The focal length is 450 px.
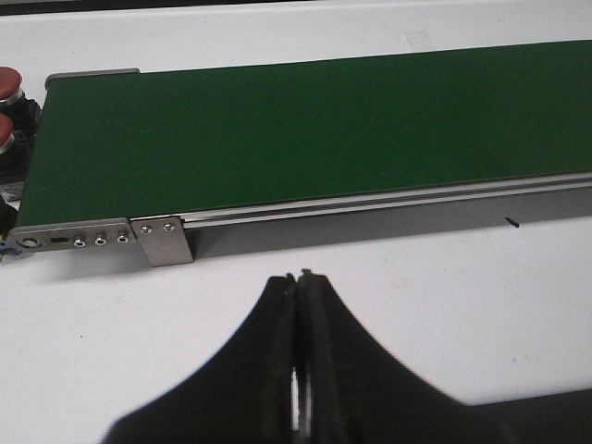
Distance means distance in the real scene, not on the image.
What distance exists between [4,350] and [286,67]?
313 millimetres

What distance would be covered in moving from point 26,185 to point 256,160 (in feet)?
0.54

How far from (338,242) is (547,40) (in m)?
0.39

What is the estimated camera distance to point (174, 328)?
13.43 inches

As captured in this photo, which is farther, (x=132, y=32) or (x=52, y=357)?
(x=132, y=32)

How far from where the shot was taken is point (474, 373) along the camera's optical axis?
0.33m

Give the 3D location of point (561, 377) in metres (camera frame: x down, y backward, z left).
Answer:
(0.127, -0.329, -0.191)

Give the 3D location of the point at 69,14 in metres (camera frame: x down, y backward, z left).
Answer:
(-0.224, -0.549, 0.272)

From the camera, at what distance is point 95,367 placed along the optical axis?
1.063 feet

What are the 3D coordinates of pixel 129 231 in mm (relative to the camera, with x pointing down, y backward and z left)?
(21, -316, 117)

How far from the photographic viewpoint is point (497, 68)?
1.347ft

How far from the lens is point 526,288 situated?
367 mm

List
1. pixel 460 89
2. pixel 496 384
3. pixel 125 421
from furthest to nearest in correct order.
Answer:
pixel 460 89 → pixel 496 384 → pixel 125 421

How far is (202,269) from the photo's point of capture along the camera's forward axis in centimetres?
36.9

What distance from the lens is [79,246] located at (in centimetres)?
31.6

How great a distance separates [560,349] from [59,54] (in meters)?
0.56

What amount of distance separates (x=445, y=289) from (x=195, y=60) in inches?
14.04

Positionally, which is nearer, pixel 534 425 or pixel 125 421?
pixel 125 421

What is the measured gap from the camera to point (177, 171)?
33.7cm

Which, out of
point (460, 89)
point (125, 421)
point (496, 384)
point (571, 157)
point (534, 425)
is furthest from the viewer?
point (460, 89)

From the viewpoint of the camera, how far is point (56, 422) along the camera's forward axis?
304mm

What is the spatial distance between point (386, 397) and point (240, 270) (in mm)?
310

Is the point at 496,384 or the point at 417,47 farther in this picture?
the point at 417,47
